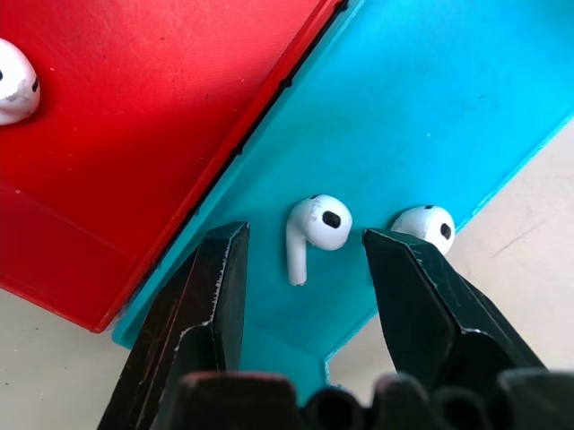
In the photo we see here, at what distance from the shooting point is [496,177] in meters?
0.114

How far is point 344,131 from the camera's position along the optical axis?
0.336ft

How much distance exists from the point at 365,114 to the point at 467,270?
0.224 feet

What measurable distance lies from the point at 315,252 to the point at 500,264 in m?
0.069

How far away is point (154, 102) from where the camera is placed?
0.097 metres

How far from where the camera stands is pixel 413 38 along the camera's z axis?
97mm

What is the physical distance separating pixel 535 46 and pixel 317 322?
10.7 centimetres

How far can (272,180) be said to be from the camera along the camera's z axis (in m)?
0.104

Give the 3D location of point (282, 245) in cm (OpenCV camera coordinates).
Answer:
(0.0, 1.0, 11.1)

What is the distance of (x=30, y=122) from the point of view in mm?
96

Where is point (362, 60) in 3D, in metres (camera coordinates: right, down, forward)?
(0.022, -0.042, 0.097)

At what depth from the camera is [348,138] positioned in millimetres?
103

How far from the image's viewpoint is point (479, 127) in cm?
10.8

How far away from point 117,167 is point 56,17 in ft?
0.130

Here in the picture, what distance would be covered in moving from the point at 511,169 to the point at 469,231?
24 mm

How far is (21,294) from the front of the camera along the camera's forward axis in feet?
0.277

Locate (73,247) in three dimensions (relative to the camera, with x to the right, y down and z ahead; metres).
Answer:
(-0.059, 0.010, 0.099)
